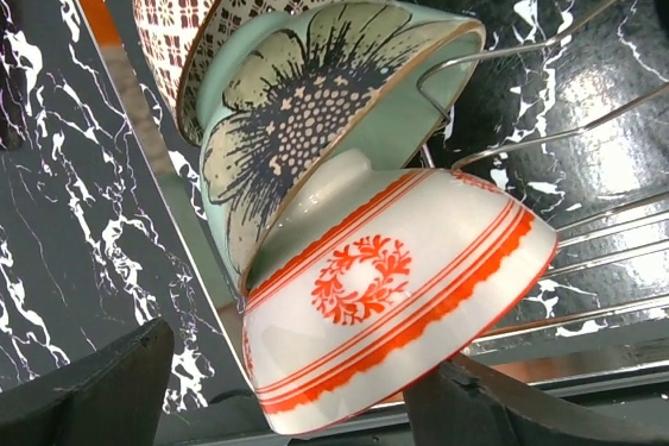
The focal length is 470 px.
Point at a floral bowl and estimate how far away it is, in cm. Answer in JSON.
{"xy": [377, 287], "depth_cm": 11.3}
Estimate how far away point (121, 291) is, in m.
0.36
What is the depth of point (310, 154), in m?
0.11
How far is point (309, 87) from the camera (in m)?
0.12
